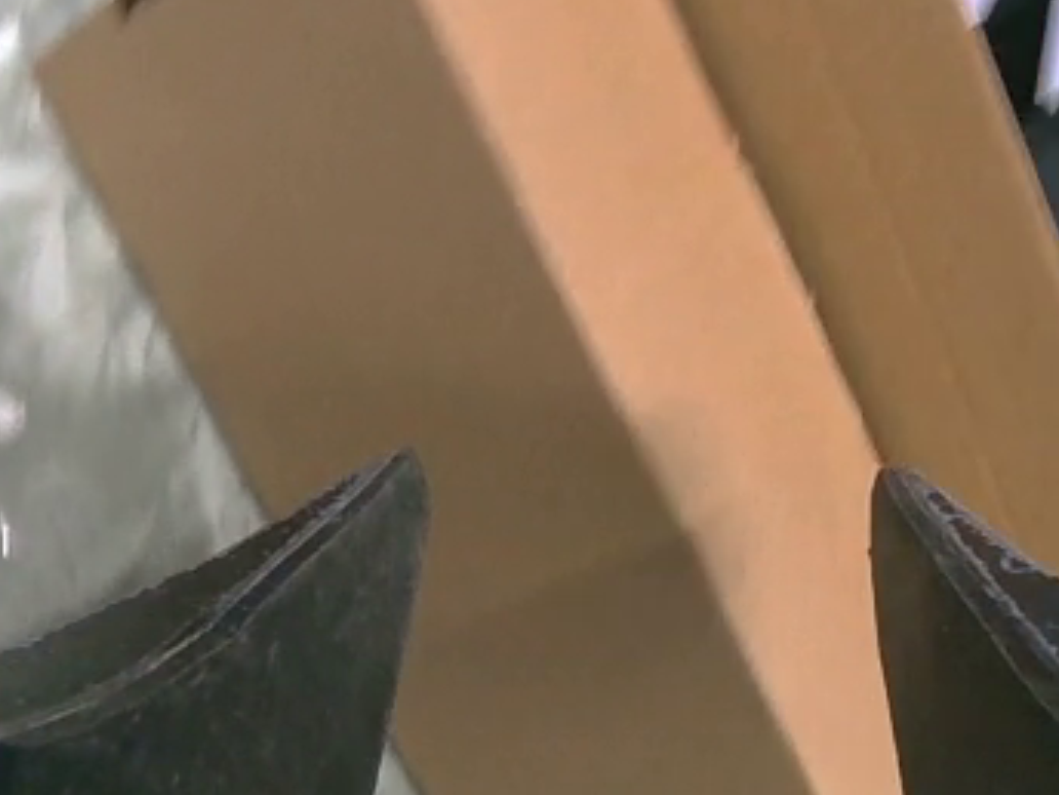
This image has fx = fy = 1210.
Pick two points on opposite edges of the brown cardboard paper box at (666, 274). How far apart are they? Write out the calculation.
Actual size ≈ 14.3 cm
Edges: (259, 492), (998, 98)
Size in the image = √((998 − 259)² + (492 − 98)²) = 837 px
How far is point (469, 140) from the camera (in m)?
0.16
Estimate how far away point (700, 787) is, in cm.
19.2
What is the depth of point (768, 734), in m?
0.18
